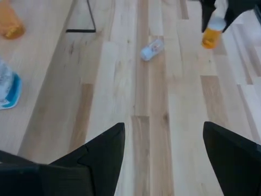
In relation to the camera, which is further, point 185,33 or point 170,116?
point 185,33

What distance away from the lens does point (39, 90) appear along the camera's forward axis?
0.837 ft

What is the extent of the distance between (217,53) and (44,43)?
423 millimetres

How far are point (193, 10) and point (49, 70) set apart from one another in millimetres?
517

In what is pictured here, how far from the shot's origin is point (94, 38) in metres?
0.523

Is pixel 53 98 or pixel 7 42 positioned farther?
pixel 53 98

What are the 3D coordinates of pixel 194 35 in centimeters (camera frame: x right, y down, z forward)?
(19.3, -19.0, 51.6)

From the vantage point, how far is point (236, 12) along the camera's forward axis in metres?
0.357

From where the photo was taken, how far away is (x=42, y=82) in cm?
26.2

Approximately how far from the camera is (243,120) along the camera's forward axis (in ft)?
1.220

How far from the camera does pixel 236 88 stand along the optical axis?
1.360 ft

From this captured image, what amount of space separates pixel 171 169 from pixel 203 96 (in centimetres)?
18.8

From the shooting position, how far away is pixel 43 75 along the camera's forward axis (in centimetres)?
26.9

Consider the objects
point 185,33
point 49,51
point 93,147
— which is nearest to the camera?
point 93,147

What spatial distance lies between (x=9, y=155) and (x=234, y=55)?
20.97 inches

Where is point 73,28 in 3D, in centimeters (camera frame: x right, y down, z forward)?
(-16.9, -20.8, 54.8)

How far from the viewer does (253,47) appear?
0.482m

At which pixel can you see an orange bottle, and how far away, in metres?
(211, 37), 0.444 metres
